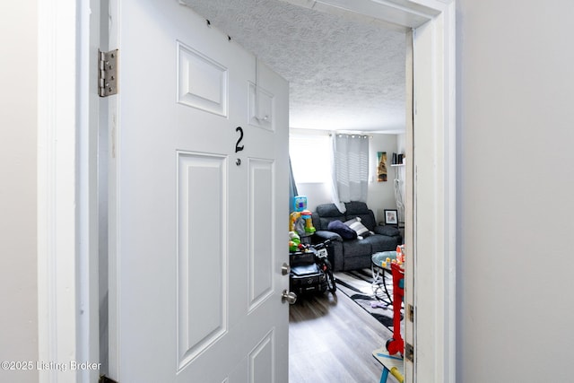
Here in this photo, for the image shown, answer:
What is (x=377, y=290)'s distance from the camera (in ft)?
12.0

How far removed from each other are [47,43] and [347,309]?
3.33 meters

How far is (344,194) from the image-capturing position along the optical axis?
5.22 metres

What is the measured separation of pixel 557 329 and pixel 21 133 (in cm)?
116

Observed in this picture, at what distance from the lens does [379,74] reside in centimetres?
231

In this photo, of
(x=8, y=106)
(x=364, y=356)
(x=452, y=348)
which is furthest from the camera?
(x=364, y=356)

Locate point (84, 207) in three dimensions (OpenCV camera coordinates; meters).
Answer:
(-0.39, 0.03, 0.52)

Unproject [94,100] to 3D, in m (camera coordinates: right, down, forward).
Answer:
(-0.39, -0.18, 0.55)

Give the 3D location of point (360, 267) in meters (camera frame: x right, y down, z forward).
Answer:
(1.25, 1.28, 4.51)

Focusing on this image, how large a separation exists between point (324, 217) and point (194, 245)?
4.31 meters

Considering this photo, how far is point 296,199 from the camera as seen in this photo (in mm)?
4512

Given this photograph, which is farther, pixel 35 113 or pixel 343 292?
pixel 343 292

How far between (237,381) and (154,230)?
68cm

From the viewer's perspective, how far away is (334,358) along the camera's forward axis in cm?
232

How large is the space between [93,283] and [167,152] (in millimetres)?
330

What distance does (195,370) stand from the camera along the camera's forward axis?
2.55 feet

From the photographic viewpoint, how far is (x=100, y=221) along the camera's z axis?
0.60 metres

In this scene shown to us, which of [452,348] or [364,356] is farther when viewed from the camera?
[364,356]

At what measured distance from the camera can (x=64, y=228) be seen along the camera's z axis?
1.64ft

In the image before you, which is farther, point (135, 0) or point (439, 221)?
point (439, 221)

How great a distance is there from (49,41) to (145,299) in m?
0.56

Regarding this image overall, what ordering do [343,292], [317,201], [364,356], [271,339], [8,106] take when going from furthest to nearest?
[317,201], [343,292], [364,356], [271,339], [8,106]

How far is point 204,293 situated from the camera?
81cm
